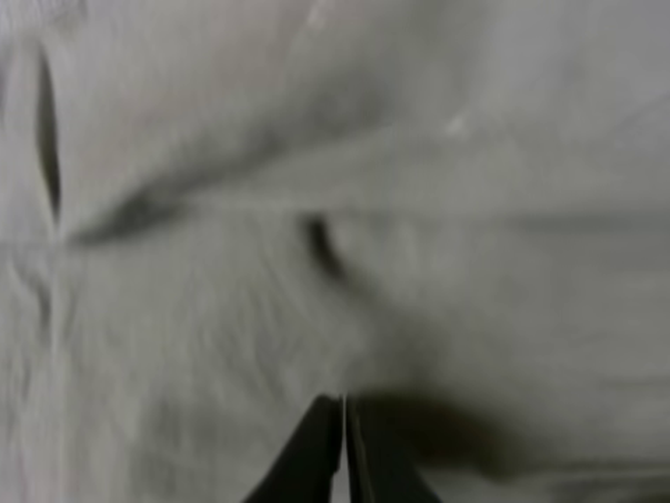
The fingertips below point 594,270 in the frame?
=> Yes.
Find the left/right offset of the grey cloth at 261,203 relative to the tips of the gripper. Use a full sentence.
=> The sideways correction needed to align the end effector with the grey cloth at 261,203 is 2.4 centimetres left.
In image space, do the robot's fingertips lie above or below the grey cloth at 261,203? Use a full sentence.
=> The robot's fingertips appear below the grey cloth at 261,203 in the image.
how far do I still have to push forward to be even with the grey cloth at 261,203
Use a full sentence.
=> The grey cloth at 261,203 lies ahead of the gripper tips, along the gripper axis, by 5.2 centimetres.
